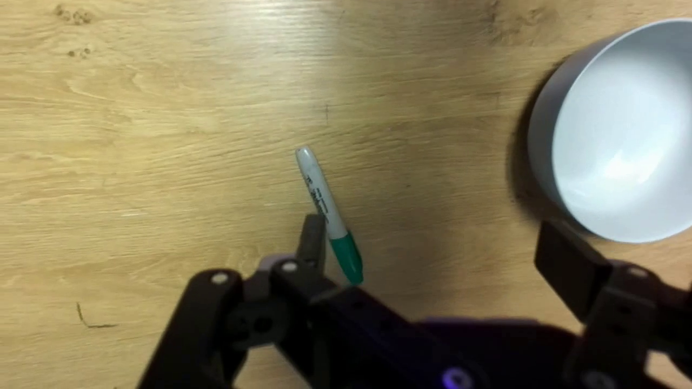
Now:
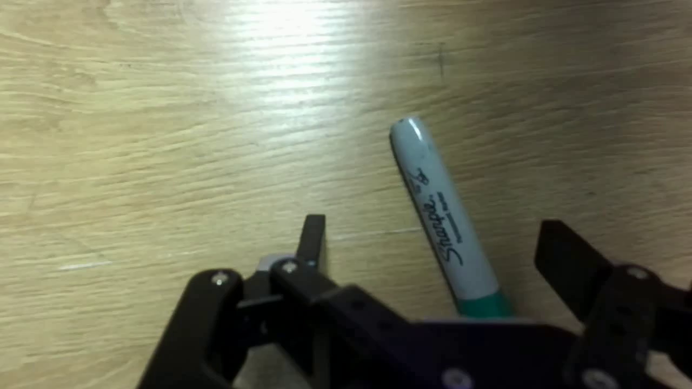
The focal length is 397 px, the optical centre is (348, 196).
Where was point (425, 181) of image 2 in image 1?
[310, 182]
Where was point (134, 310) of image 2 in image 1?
[162, 237]
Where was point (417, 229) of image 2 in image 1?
[310, 201]
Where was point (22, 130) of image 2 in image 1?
[94, 145]
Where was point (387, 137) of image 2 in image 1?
[294, 153]
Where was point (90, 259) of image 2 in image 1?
[137, 212]
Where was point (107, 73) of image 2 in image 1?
[137, 115]
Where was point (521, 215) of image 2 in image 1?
[368, 197]
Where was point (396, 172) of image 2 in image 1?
[299, 171]
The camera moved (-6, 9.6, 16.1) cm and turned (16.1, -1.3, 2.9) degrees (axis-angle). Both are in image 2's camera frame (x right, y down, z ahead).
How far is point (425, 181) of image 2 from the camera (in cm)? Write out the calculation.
In image 1: (310, 182)
Lens distortion: small
With the camera's turn undone = (310, 182) rotated by (-16.1, 1.3, -2.9) degrees = (320, 297)
Parallax in y = 297 − 181 = 116 px
Pixels from centre = 297 − 196 = 101 px
Depth = (focal length × move down − pixels from centre × move ahead) ÷ parallax = (397 × 9.6 − 101 × 16.1) ÷ 116 = (3811.2 − 1626.1) ÷ 116 = 2185.1 ÷ 116 = 18.8 cm
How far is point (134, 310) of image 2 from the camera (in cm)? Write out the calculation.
In image 1: (162, 237)
Lens distortion: small
With the camera's turn undone = (162, 237) rotated by (-16.1, 1.3, -2.9) degrees = (165, 365)
Parallax in y = 365 − 310 = 55 px
Pixels from centre = 365 − 196 = 169 px
Depth = (focal length × move down − pixels from centre × move ahead) ÷ parallax = (397 × 9.6 − 169 × 16.1) ÷ 55 = (3811.2 − 2720.9) ÷ 55 = 1090.3 ÷ 55 = 19.8 cm
